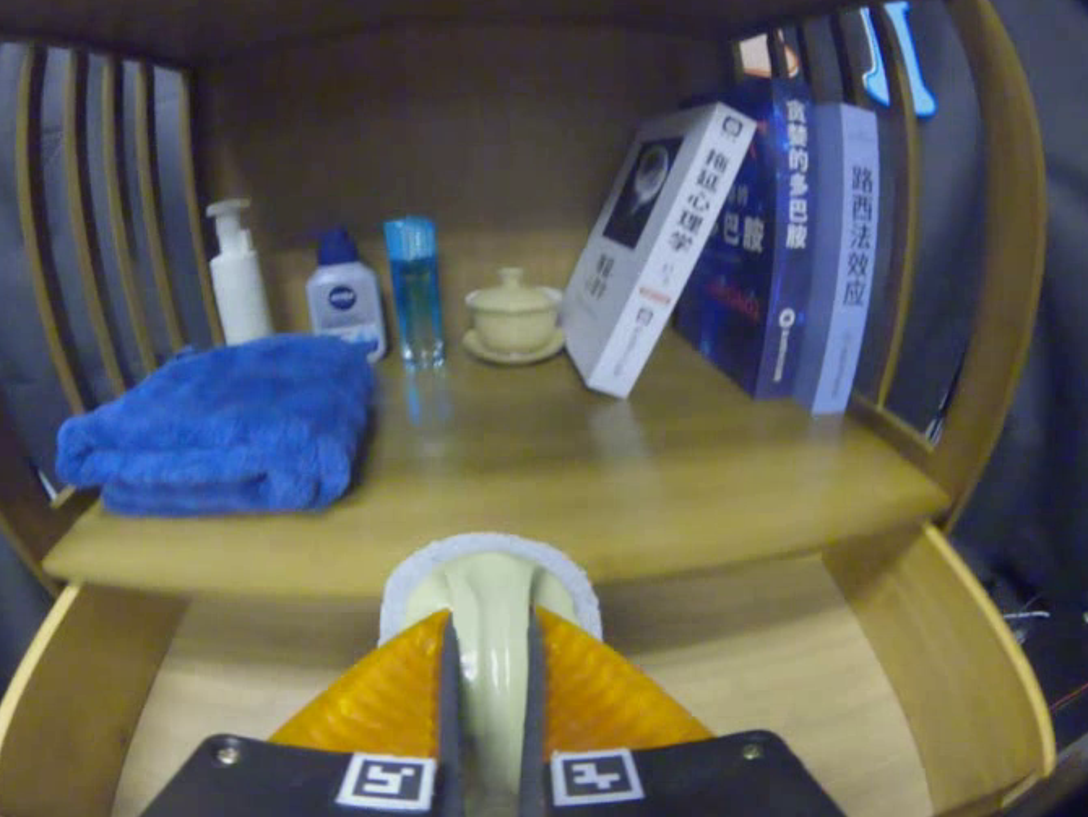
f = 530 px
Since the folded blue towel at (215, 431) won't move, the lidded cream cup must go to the left in the image to meet it.
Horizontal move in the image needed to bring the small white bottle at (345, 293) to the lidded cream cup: right.
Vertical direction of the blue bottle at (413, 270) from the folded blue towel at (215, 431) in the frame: up
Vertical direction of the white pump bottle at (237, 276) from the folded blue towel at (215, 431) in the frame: up
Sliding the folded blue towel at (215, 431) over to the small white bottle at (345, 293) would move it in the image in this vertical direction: up.
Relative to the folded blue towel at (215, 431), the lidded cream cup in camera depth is farther.
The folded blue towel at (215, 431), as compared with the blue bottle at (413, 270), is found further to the left in the image.
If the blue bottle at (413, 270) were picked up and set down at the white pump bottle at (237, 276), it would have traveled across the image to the left.
